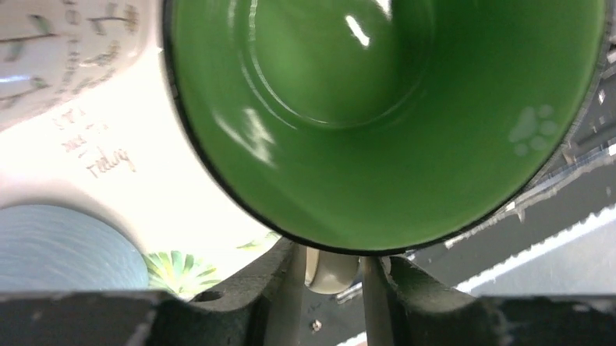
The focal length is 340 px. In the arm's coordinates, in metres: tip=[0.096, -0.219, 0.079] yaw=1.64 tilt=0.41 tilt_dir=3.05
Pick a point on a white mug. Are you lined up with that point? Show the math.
White mug: at (72, 40)
Going straight down, the gripper lands at: (331, 230)
Gap right in the image ≈ -0.081 m
Gap up in the image ≈ 0.079 m
Image right, in the arm's axes = (cos(yaw), sin(yaw)) = (cos(1.64), sin(1.64)) = (-0.069, 0.998)
Image up, in the arm's axes = (-sin(yaw), cos(yaw)) = (-0.998, -0.069)
Move = gap right · image right + gap up · image up = -0.081 · (-0.069, 0.998) + 0.079 · (-0.998, -0.069) = (-0.073, -0.086) m
Target = tip + move = (0.096, -0.219) + (-0.073, -0.086) = (0.023, -0.305) m
Distance to move = √((-0.073)² + (-0.086)²) = 0.113 m
Lined up (within 0.02 m)? 0.113 ≥ 0.02, so no
